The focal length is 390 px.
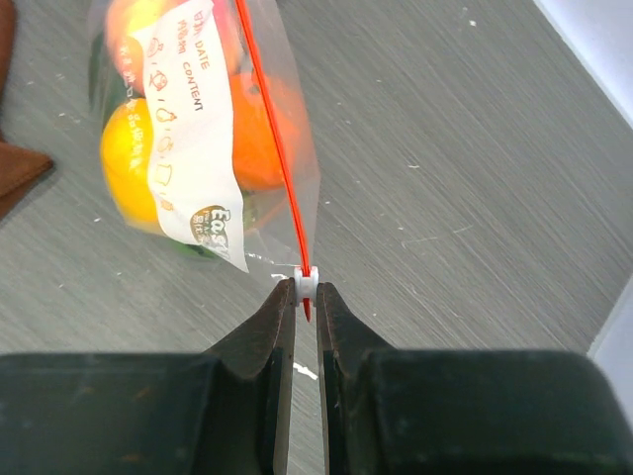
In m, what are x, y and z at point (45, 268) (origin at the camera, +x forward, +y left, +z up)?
(0.317, 0.220, -0.022)

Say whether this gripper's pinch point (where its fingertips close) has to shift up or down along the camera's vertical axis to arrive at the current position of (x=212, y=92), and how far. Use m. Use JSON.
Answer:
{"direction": "up", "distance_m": 0.088}

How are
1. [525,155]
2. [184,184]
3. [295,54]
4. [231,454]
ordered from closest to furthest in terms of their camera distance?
1. [231,454]
2. [184,184]
3. [295,54]
4. [525,155]

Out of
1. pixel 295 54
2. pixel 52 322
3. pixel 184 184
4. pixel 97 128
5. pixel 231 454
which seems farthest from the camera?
pixel 295 54

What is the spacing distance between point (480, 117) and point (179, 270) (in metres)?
0.39

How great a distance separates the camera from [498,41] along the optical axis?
0.49 meters

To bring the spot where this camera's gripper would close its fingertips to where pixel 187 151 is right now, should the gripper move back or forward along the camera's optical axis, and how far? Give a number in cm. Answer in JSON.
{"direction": "forward", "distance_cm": 3.5}

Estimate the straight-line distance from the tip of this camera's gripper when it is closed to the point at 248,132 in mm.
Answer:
91

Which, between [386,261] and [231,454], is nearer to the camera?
[231,454]

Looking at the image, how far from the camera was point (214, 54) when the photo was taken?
18.3cm

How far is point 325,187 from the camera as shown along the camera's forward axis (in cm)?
39.9

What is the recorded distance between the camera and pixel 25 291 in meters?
0.31

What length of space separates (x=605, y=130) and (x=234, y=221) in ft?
1.92

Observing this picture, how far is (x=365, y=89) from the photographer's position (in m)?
0.42

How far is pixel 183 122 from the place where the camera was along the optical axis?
0.616 ft

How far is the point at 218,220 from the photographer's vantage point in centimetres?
17.7

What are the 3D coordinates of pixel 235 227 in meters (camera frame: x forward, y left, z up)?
(0.178, 0.034, 0.007)

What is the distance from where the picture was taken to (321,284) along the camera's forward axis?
0.14m

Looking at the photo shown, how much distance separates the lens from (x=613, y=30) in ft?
1.67

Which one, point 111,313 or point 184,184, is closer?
point 184,184

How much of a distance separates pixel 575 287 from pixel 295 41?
451 mm

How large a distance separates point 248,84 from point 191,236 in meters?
0.08

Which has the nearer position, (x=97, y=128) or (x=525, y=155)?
(x=97, y=128)

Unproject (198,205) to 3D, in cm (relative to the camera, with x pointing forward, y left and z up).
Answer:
(17.9, 5.2, 1.7)

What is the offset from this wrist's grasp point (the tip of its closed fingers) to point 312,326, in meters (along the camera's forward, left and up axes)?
(0.232, -0.003, -0.064)

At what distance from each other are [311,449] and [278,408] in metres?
0.34

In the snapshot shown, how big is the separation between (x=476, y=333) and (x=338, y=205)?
0.22m
